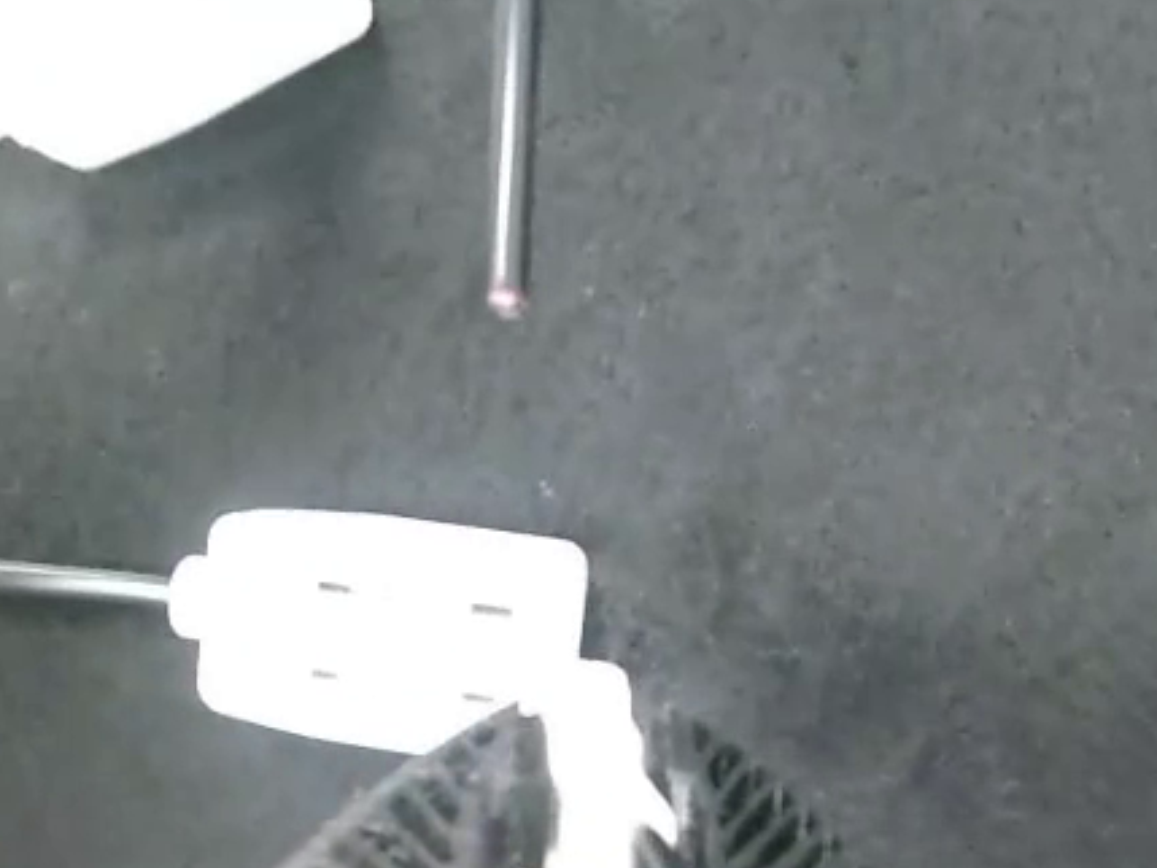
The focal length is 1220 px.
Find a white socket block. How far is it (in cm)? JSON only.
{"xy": [389, 634], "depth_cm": 15.9}
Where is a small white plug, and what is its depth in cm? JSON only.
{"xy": [597, 815], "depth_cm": 12.2}
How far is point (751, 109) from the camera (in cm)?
16.8
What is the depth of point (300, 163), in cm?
17.2
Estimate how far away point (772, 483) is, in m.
0.172
